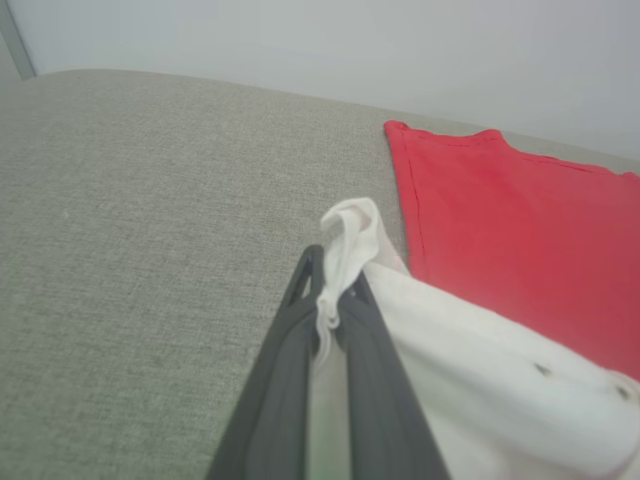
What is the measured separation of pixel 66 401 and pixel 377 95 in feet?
1.707

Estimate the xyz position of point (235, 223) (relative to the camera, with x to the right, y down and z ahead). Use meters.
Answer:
(-0.049, -0.010, 0.192)

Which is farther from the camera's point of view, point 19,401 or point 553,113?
point 553,113

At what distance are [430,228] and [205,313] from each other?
0.454 feet

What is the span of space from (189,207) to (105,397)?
10.6cm

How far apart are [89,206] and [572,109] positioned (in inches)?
25.46

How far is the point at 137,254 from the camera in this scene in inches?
6.72

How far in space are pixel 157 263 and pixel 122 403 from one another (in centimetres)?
6.5

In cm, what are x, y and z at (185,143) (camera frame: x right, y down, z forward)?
(-10.0, -7.2, 24.8)

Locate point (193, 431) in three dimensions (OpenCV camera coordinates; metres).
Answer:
(-0.046, 0.070, 0.122)

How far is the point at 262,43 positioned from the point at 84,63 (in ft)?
1.000

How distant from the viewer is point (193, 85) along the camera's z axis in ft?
1.122

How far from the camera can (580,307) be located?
17.3 cm

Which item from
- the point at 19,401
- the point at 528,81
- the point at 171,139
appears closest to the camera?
the point at 19,401

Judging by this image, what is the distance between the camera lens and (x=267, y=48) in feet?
1.598

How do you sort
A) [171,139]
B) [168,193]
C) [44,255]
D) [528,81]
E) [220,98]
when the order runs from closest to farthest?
[44,255]
[168,193]
[171,139]
[220,98]
[528,81]

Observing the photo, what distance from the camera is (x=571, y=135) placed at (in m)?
0.517

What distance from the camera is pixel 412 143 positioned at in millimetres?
283

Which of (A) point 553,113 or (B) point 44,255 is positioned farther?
(A) point 553,113

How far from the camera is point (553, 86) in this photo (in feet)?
1.534

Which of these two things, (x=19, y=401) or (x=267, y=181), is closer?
(x=19, y=401)

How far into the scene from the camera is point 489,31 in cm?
43.1

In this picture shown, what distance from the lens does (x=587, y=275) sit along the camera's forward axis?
0.190 m
